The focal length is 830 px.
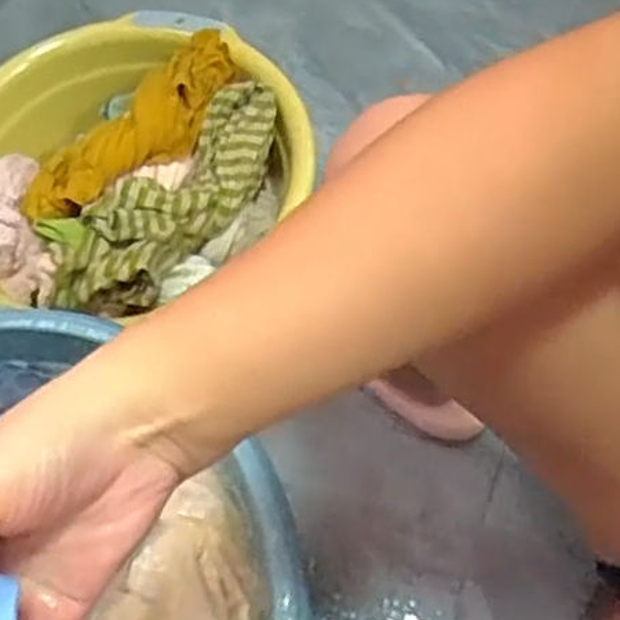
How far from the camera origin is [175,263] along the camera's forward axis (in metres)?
0.734

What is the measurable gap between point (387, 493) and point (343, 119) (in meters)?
0.454

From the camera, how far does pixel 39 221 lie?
73.9cm

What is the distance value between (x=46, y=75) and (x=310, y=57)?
33.8 centimetres

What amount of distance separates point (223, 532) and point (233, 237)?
0.901 ft

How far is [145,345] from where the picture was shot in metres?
0.308

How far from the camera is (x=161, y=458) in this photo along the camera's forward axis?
0.314 metres

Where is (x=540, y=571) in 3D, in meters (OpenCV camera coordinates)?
(0.200, 0.224, 0.772)

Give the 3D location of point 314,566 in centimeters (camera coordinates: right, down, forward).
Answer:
(0.3, 21.7, 75.1)

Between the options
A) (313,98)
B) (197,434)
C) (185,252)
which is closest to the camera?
(197,434)

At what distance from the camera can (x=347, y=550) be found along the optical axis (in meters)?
0.761

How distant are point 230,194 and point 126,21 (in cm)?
25.2

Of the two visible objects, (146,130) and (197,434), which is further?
(146,130)

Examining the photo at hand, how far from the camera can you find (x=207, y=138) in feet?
2.648

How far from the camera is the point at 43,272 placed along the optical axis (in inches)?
28.90

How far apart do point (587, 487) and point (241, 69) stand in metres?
0.570

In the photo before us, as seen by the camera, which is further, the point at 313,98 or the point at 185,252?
the point at 313,98

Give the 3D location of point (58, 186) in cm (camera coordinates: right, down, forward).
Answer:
(-23.5, -11.5, 76.0)

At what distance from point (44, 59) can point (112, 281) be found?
11.52 inches

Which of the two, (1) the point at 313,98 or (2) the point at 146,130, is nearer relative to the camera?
(2) the point at 146,130

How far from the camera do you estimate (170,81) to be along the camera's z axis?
0.781m

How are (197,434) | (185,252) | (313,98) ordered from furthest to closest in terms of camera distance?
(313,98) > (185,252) > (197,434)

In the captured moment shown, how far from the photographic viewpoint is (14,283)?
764mm
